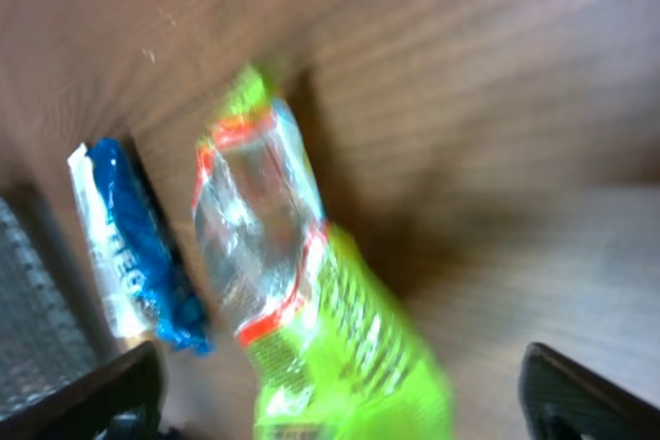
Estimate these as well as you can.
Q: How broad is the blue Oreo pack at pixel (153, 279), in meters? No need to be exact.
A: 0.04 m
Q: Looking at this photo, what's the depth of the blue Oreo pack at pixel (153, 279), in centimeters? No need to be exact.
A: 31 cm
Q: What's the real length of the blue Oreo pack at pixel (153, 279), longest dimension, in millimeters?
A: 177 mm
